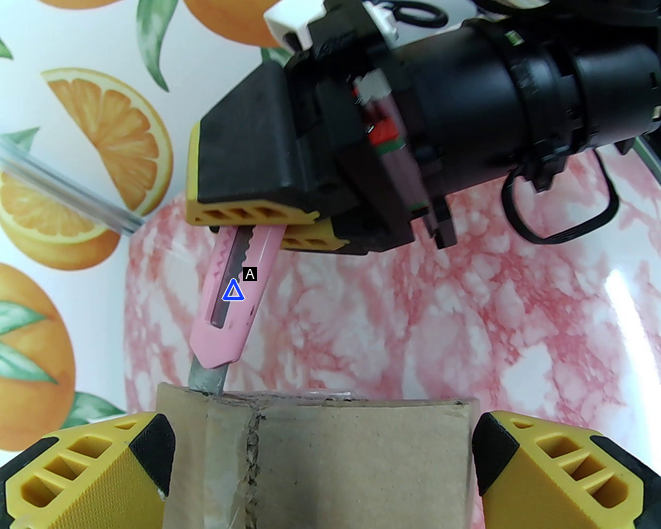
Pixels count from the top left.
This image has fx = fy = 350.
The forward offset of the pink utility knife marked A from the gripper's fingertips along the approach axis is 5 centimetres.
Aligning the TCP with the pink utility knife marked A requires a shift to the left.
